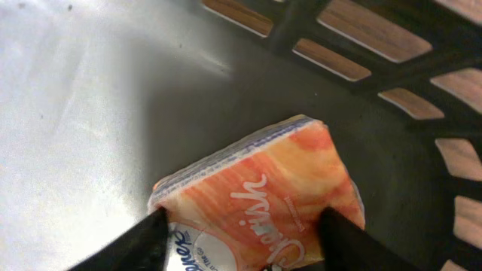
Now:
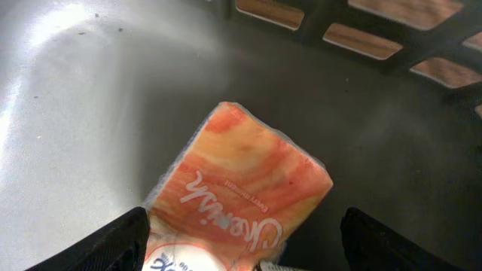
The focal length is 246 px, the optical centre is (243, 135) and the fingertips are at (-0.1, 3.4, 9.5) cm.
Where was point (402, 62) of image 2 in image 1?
[371, 87]
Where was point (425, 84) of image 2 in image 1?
[391, 110]
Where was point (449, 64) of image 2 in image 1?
[415, 96]
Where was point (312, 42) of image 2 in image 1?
[281, 52]
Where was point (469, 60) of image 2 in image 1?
[433, 97]
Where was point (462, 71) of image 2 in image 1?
[425, 104]
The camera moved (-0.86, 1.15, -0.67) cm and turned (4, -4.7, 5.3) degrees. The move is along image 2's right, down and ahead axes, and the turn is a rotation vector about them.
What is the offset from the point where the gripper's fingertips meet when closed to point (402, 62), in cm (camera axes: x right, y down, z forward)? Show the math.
Same point in image 1: (371, 87)
Lens distortion: small
Without the rotation = (371, 87) rotated by (-4, 4.7, -5.3) degrees = (391, 90)
Shift in y = 90 - 62 = 28 px
Pixels from centre = 90 - 135 = -45 px
Depth = (focal length * move down - pixels from centre * move ahead) / shift = (246 * 1.15 - (-45) * (-0.67)) / 28 = (282.9 - 30.15) / 28 = 252.75 / 28 = 9.0 cm
Right of the camera = (x - centre x) * depth / focal length = (402 - 243) * 9.0 / 246 = 5.8 cm
Down from the camera = (y - centre y) * depth / focal length = (62 - 135) * 9.0 / 246 = -2.7 cm
From the fingertips = (right, down, depth) - fingertips = (5.8, -2.7, 9.0) - (-0.1, 3.4, 9.5) = (5.9, -6.1, -0.5) cm
Would the fingertips close on that exact spot? no
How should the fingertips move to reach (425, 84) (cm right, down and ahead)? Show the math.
Same point in image 1: (391, 110)
Lens distortion: small
Without the rotation = (391, 110) rotated by (-4, 4.7, -5.3) degrees = (416, 111)
Shift in y = 111 - 84 = 27 px
Pixels from centre = 111 - 135 = -24 px
Depth = (focal length * move down - pixels from centre * move ahead) / shift = (246 * 1.15 - (-24) * (-0.67)) / 27 = (282.9 - 16.08) / 27 = 266.82 / 27 = 9.9 cm
Right of the camera ~ 7.5 cm
Down from the camera ~ -2.1 cm
From the fingertips = (right, down, depth) - fingertips = (7.5, -2.1, 9.9) - (-0.1, 3.4, 9.5) = (7.6, -5.5, 0.4) cm
Would the fingertips close on that exact spot? no
